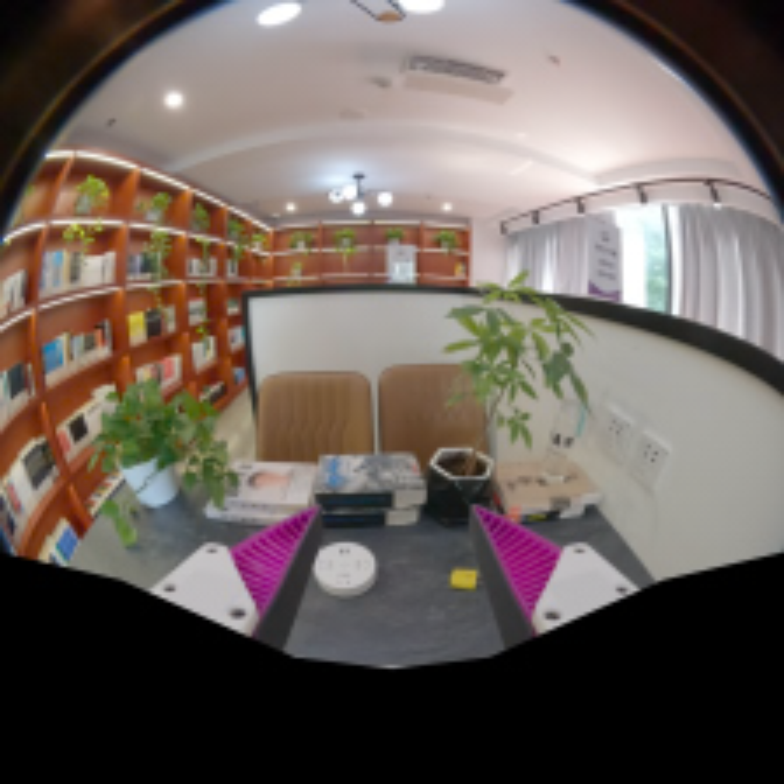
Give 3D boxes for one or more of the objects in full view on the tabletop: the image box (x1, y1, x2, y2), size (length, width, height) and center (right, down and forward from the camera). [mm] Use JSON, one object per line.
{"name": "yellow block", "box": [452, 570, 480, 592], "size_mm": [41, 24, 21], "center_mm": [113, 301, 408]}
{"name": "white round device", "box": [315, 542, 378, 598], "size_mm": [93, 93, 31], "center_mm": [-74, 288, 428]}

